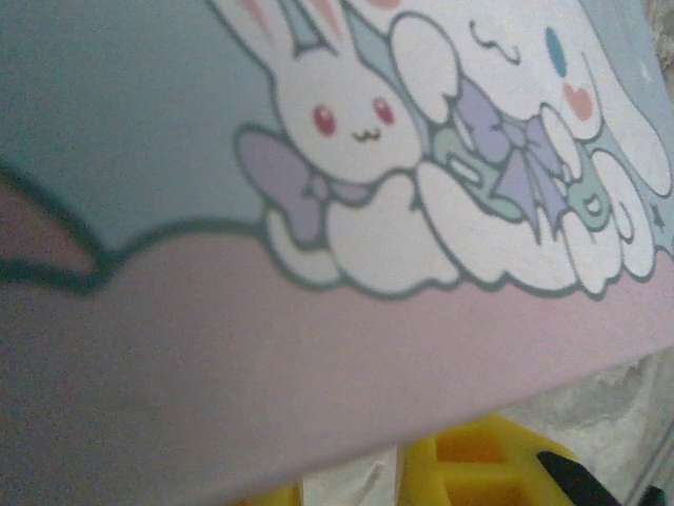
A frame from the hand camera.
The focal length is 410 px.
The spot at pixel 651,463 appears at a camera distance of 15 in.
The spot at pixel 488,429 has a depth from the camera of 3 in.
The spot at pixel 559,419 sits 11 in from the camera.
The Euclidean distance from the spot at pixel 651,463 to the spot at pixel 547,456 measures 18 in.
